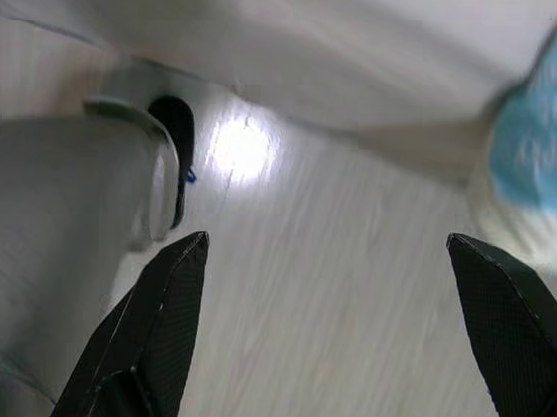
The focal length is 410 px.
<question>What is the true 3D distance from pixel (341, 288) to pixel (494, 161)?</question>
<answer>about 19.3 inches</answer>
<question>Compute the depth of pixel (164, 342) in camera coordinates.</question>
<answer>about 3.1 inches</answer>
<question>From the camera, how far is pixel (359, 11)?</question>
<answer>about 6.3 inches</answer>
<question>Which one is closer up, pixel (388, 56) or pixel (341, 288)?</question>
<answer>pixel (388, 56)</answer>
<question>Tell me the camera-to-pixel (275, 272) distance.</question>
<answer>about 25.7 inches</answer>
